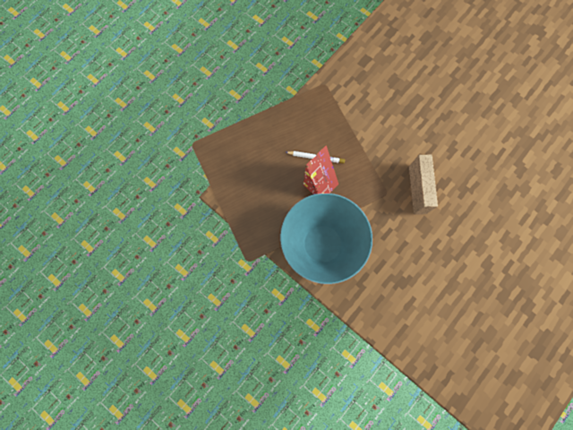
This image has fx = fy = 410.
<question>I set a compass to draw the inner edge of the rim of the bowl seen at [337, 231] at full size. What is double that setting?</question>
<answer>16 centimeters</answer>
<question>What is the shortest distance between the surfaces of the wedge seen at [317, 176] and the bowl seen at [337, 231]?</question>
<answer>3 centimeters</answer>
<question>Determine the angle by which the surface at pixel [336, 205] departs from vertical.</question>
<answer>30 degrees</answer>
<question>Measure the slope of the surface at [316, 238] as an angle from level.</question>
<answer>0 degrees</answer>
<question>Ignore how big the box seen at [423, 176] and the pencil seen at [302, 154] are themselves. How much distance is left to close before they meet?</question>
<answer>13 centimeters</answer>
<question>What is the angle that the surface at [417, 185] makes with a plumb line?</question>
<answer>1 degree</answer>
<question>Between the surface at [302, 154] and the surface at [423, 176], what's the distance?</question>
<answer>24 centimeters</answer>
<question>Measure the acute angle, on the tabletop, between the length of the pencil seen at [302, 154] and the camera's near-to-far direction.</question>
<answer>81 degrees</answer>
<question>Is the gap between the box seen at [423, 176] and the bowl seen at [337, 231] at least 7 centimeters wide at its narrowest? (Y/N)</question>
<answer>Y</answer>
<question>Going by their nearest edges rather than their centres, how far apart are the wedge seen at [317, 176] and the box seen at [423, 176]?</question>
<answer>15 centimeters</answer>
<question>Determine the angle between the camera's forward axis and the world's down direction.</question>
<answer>13 degrees</answer>
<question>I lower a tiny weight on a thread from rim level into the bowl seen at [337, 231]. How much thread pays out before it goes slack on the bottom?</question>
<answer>7 centimeters</answer>
